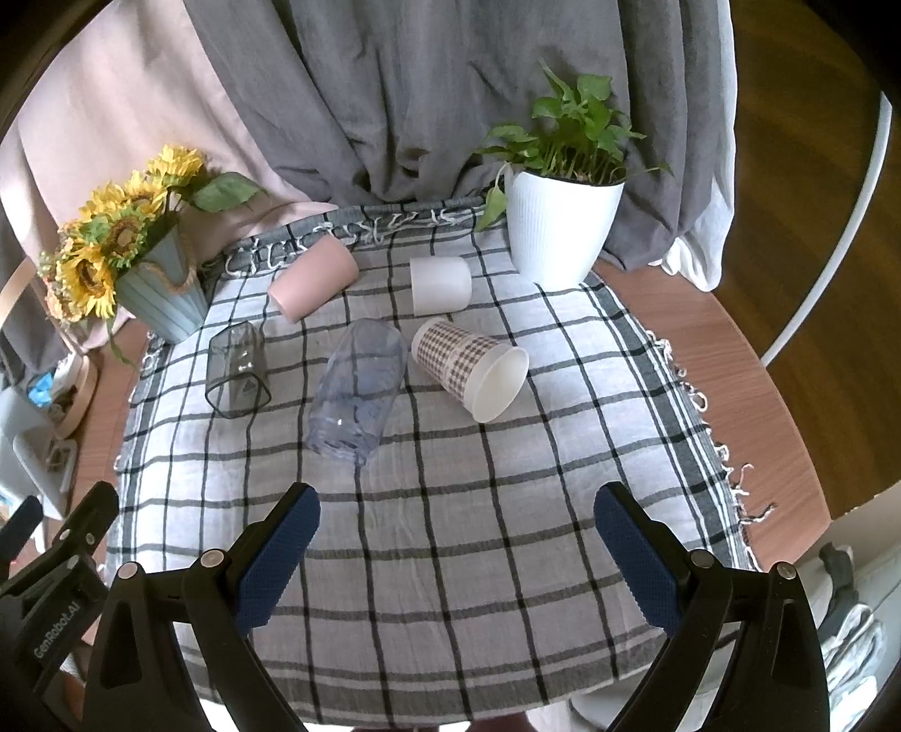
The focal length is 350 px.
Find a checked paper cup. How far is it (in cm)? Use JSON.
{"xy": [483, 372], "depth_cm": 27.0}
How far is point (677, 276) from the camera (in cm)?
44.7
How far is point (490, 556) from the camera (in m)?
0.250
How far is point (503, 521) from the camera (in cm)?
26.6
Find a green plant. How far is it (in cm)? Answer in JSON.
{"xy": [577, 138], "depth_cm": 27.9}
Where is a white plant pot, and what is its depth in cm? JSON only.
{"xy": [558, 222], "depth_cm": 33.0}
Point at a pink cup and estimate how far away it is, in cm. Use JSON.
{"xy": [324, 270], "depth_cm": 38.1}
